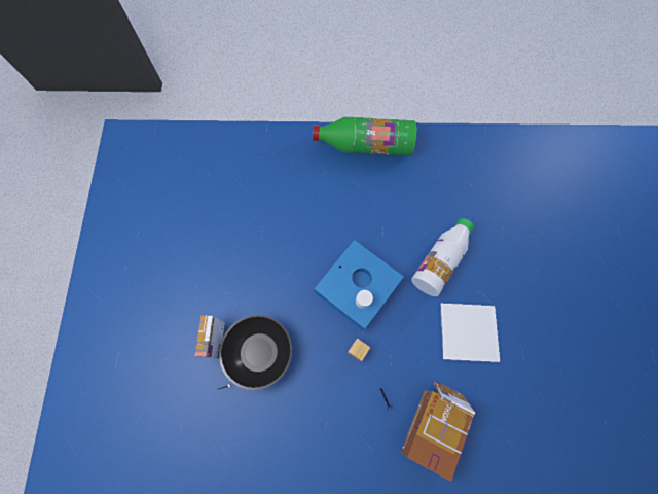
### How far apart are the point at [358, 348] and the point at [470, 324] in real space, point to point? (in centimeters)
21

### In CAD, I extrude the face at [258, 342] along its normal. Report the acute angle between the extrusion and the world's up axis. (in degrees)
0

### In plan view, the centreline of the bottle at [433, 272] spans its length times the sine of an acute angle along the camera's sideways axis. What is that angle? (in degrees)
31

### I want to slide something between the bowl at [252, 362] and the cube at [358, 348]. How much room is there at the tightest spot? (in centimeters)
9

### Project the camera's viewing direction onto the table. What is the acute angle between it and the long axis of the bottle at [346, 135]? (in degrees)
88

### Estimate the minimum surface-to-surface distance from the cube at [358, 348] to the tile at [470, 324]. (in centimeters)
13

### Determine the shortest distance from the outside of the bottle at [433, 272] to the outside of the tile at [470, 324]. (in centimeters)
2

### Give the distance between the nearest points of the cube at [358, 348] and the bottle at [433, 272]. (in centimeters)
14

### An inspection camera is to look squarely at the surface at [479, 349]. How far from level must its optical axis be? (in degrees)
90

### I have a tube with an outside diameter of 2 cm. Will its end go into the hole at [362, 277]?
Yes.

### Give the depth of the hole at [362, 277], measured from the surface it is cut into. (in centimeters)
2

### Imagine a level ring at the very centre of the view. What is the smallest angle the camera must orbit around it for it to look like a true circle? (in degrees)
19

